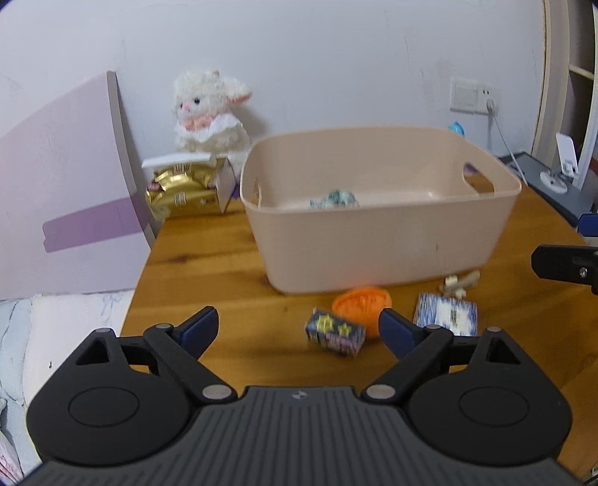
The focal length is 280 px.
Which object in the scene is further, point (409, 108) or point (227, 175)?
point (409, 108)

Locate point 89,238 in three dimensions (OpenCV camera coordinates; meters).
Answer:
(-0.528, -0.013, 0.559)

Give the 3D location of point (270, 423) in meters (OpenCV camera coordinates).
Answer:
(-0.006, 0.037, 0.049)

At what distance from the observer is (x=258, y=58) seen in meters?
0.477

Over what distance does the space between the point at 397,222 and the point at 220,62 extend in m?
0.501

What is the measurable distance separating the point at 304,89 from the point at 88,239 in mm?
633

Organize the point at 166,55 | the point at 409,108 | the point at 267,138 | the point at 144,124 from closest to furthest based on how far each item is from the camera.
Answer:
the point at 267,138, the point at 166,55, the point at 144,124, the point at 409,108

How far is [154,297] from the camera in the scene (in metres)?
0.310

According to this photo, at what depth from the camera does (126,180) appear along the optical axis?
515 millimetres

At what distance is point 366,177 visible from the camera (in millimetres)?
401

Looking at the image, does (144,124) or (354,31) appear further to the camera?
(144,124)

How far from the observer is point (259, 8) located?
0.405 meters

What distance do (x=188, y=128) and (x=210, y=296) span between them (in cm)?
32.2

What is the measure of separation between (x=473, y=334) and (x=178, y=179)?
1.500ft

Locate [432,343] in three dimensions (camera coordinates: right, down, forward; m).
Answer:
(0.045, 0.034, 0.083)

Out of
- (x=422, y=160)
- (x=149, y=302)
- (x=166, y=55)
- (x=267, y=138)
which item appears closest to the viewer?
(x=149, y=302)

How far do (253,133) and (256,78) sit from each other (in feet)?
0.419

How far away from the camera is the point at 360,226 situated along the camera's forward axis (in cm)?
21.6

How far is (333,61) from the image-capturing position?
497mm

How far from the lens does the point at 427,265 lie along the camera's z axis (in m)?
0.260

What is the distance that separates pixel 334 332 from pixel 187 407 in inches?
7.58

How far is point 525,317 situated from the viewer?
229mm
